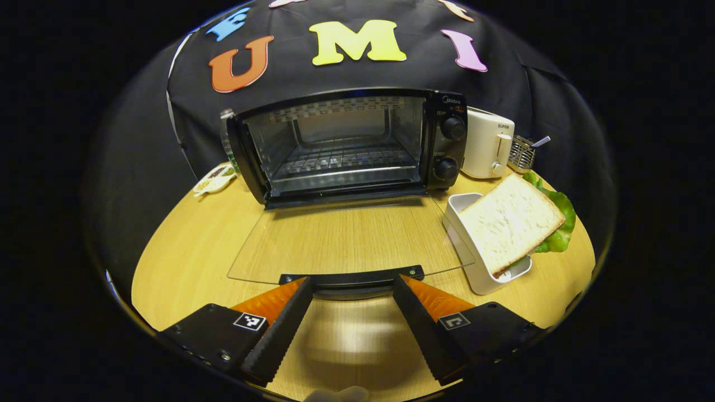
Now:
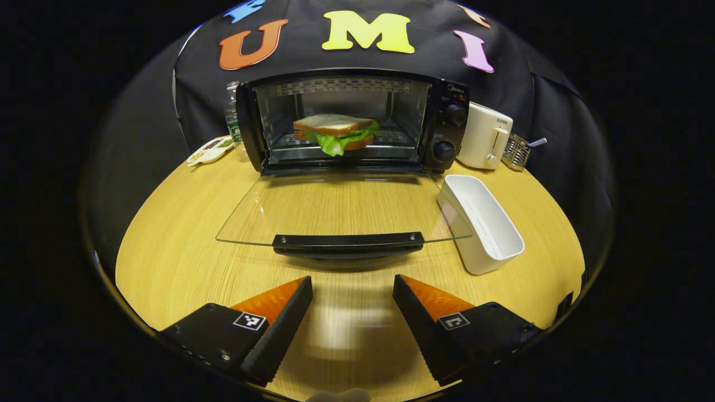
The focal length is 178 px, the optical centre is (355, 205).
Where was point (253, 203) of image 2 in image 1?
[260, 237]
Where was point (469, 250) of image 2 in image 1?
[474, 274]
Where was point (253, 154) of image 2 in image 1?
[254, 188]
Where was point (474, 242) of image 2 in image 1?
[478, 267]
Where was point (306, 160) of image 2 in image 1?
[308, 191]
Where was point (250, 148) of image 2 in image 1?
[250, 182]
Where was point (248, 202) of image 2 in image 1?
[255, 236]
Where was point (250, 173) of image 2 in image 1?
[255, 205]
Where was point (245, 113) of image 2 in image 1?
[239, 147]
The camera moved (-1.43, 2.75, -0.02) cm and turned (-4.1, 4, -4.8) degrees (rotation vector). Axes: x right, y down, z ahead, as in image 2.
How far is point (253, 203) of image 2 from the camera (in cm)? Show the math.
In image 1: (260, 237)
Lens distortion: too large to triangulate
Depth by eye ≈ 23.5 cm
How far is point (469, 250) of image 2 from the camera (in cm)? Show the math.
In image 1: (474, 274)
Lens distortion: too large to triangulate
Depth by eye ≈ 15.4 cm
